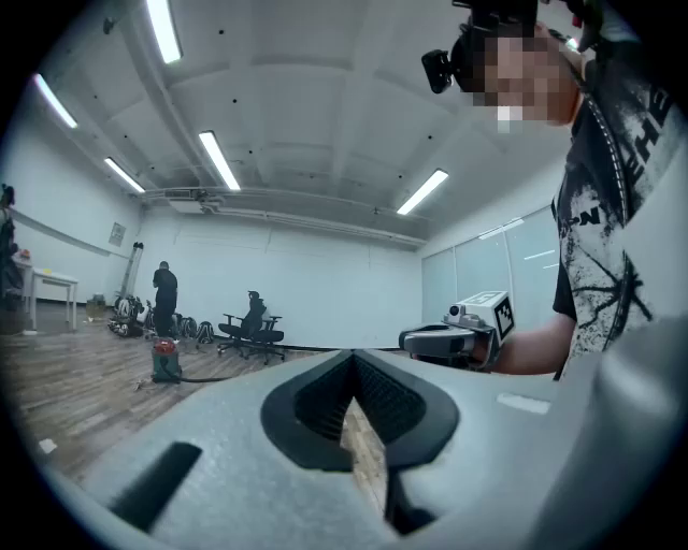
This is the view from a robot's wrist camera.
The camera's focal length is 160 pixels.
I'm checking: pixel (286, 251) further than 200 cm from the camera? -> yep
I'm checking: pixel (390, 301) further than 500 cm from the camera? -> nope
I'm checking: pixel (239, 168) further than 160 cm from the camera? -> yep
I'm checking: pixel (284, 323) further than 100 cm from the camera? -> yep
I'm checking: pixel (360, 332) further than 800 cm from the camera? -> nope
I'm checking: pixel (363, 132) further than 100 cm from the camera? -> yep
